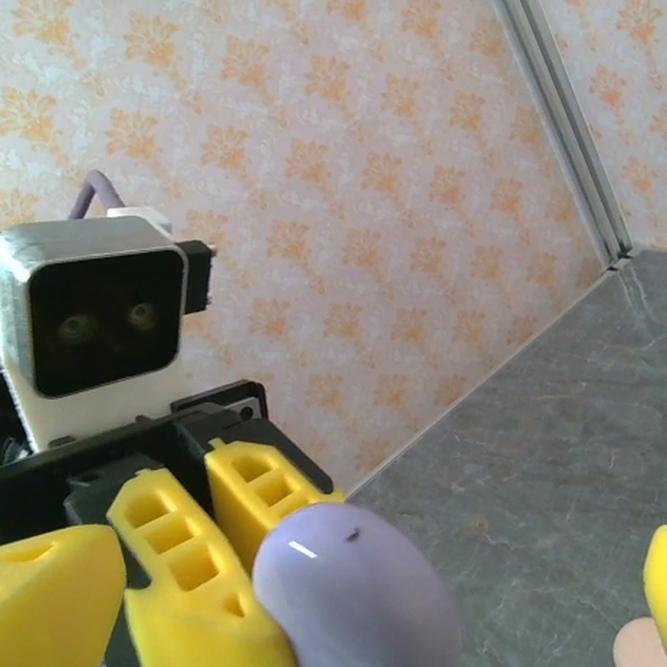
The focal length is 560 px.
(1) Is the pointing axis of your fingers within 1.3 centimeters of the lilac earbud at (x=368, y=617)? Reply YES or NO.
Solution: NO
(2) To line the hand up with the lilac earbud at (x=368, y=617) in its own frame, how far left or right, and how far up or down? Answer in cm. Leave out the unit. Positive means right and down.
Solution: [-0.3, 2.4]
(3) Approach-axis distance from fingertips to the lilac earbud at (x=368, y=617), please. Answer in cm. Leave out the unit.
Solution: 0.6
